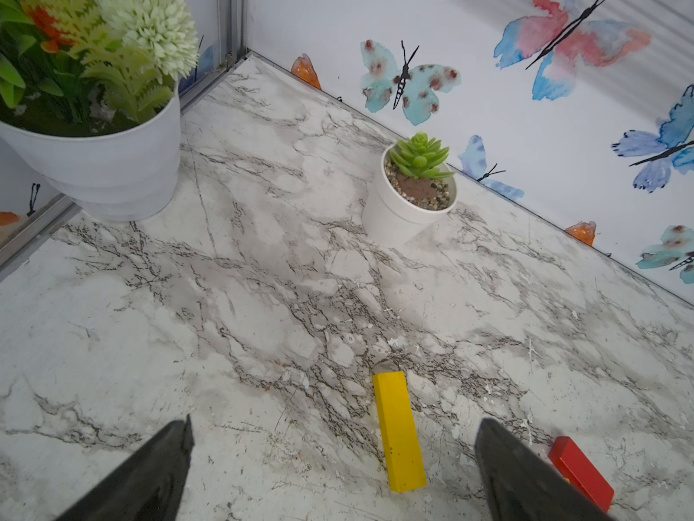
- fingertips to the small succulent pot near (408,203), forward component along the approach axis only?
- About 22.1 cm, forward only.
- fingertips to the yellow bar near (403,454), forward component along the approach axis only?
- About 9.8 cm, forward only.
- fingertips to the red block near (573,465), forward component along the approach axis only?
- About 11.6 cm, forward only.
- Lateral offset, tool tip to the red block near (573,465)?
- I'd say 25.2 cm to the right.
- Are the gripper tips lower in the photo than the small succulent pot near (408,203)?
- Yes.
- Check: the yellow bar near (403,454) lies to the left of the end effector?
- no
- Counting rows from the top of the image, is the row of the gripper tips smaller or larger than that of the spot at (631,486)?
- The row number is smaller for the gripper tips.
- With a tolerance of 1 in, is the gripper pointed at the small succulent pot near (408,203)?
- no
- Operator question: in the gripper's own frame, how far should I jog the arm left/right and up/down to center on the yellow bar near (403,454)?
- Move 6.7 cm to the right and 16.9 cm down.
